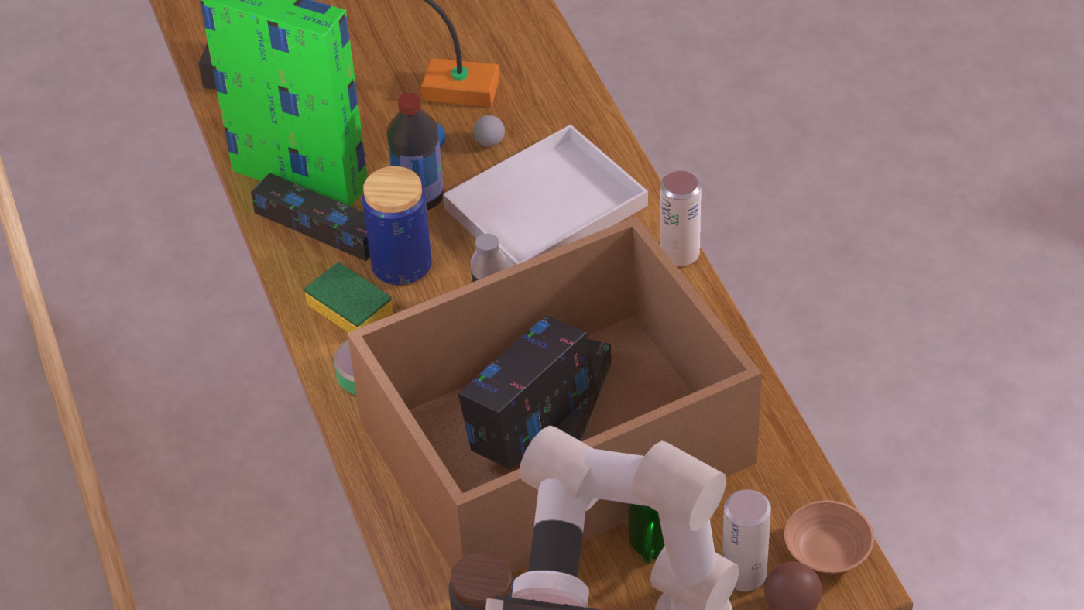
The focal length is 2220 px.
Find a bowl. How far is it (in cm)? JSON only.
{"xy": [829, 536], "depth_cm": 264.5}
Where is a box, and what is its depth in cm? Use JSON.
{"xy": [527, 390], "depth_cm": 265.1}
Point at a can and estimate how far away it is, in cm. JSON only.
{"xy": [680, 217], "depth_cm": 288.6}
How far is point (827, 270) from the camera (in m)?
3.873
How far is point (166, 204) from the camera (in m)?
4.044
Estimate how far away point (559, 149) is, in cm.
312.0
